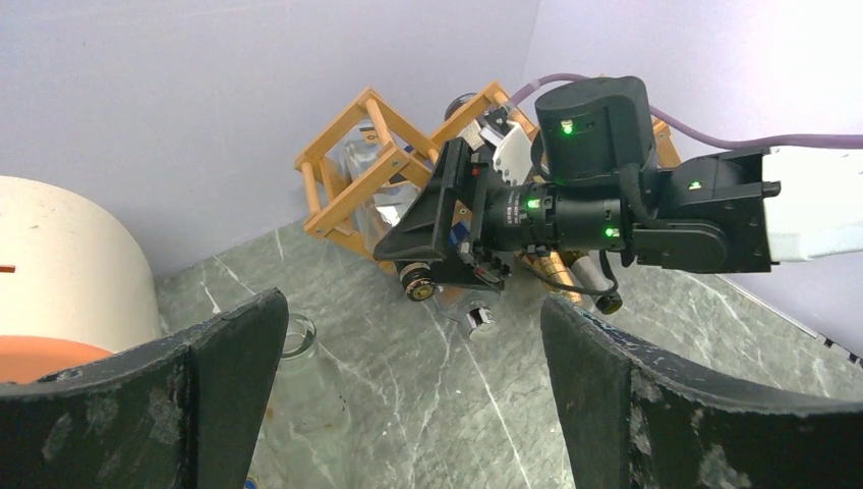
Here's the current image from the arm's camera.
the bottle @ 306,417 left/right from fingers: Left 124 mm.
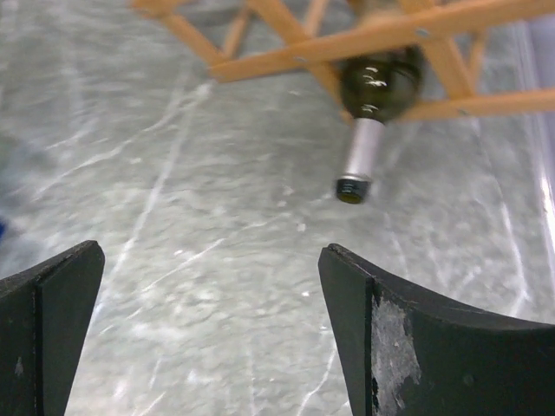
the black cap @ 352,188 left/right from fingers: Right 110 mm.
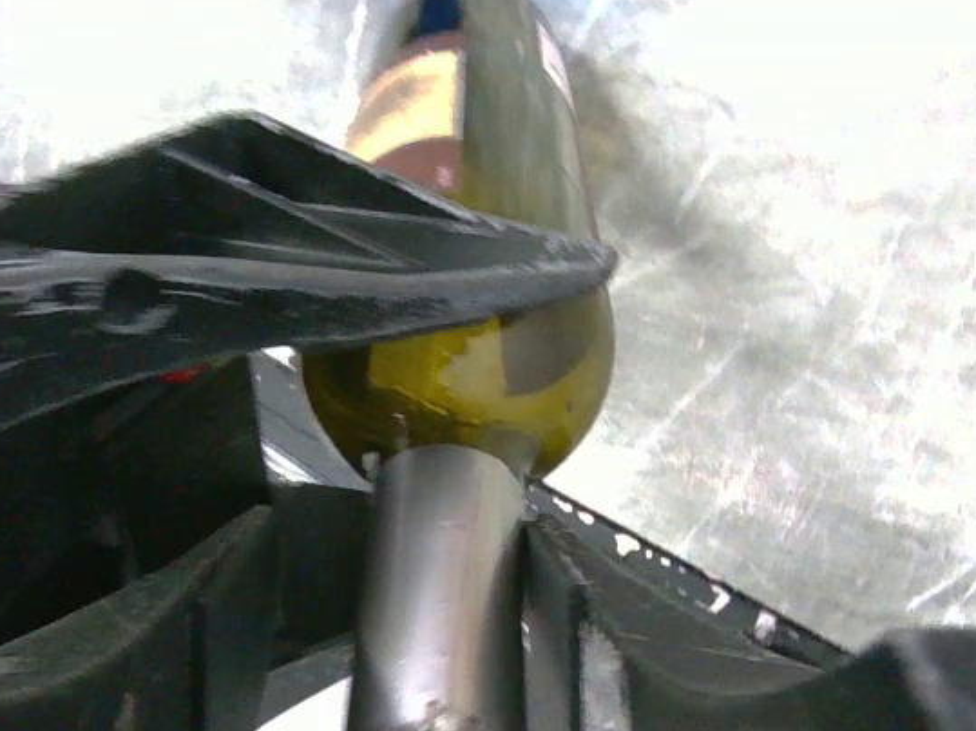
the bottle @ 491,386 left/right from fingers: Right 16 mm.
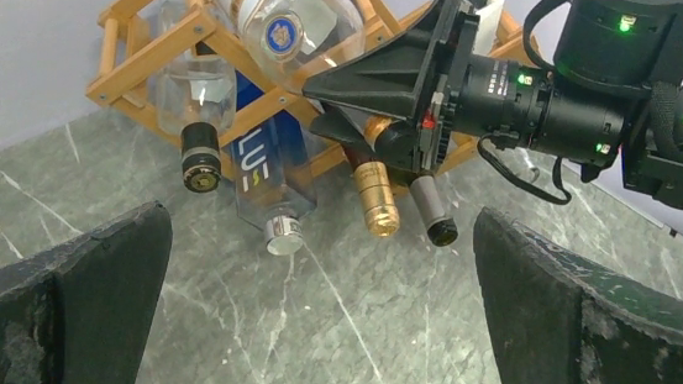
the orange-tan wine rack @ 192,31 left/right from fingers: Left 115 mm.
